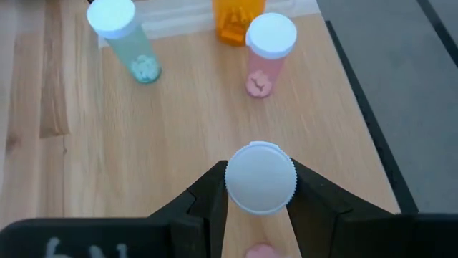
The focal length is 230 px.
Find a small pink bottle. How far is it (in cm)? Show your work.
Pixel: (273, 31)
Edges: (247, 46), (283, 63)
Apparent span = sqrt((283 - 247)^2 + (63 - 46)^2) = 40 px
True span ≈ 2.3 cm
Distance = focal length * true span / apparent span = 230 * 2.3 / 40 = 13.2 cm
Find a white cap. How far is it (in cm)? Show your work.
Pixel: (260, 175)
Edges: (236, 203), (285, 154)
Apparent span = sqrt((285 - 236)^2 + (203 - 154)^2) = 69 px
True span ≈ 2.5 cm
Distance = focal length * true span / apparent span = 230 * 2.5 / 69 = 8.3 cm
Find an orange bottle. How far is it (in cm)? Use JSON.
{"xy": [234, 11], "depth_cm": 16.5}
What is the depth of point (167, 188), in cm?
15.4
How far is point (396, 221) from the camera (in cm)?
4.1
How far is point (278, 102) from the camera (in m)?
0.174
